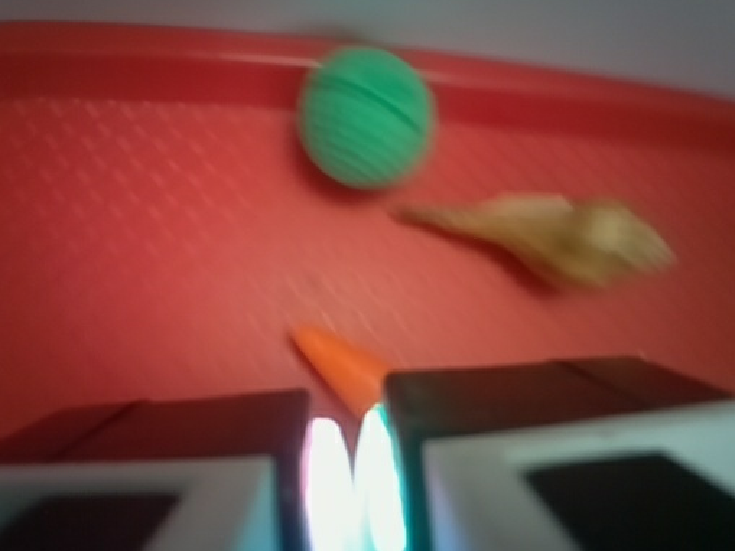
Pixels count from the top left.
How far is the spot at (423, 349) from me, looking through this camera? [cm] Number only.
15.8
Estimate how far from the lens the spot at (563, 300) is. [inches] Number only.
6.7
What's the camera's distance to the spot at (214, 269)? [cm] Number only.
15.4
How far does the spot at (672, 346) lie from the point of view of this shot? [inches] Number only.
6.9
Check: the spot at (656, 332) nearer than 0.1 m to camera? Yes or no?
no
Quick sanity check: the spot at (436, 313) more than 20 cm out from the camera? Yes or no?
no
